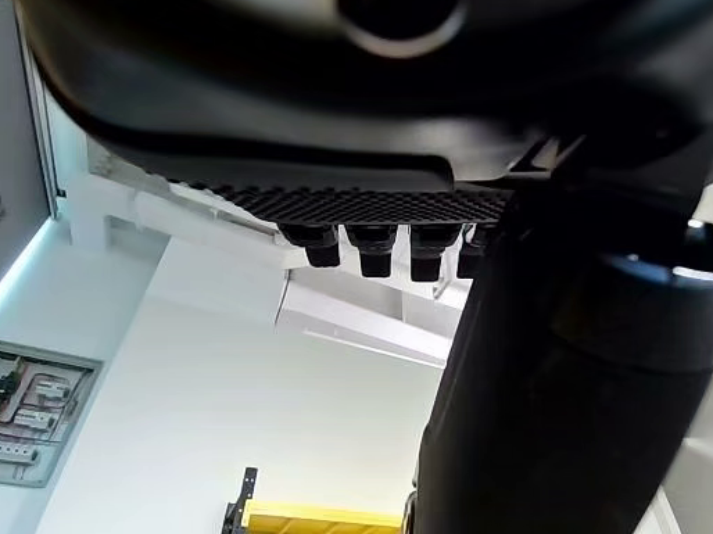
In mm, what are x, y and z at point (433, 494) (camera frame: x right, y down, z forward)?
(14, 43, 74)

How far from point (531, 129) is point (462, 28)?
0.015m

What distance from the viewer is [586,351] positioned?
5.6 centimetres

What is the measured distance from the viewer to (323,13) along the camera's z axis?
49 mm

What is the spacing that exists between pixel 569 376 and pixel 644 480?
2.3 cm

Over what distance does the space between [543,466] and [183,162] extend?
0.071 m

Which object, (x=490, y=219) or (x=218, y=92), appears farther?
(x=490, y=219)

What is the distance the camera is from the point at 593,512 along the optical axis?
2.40 inches

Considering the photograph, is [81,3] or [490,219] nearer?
[81,3]

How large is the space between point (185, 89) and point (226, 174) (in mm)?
13

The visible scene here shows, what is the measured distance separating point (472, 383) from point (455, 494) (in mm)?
21

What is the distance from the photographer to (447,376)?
0.077 meters

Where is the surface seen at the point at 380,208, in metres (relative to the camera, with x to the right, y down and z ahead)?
(0.005, -0.011, 0.080)

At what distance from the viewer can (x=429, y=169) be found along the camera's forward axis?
6.1 centimetres

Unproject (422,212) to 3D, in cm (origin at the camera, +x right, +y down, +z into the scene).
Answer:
(1.3, -1.0, 8.2)

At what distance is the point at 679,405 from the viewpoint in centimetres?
5.5

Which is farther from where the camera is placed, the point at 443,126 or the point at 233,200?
the point at 233,200

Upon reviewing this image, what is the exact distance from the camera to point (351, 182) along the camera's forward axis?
0.066m

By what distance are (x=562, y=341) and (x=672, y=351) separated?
0.015m

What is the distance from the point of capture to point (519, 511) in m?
0.064

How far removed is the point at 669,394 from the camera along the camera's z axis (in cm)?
5.5
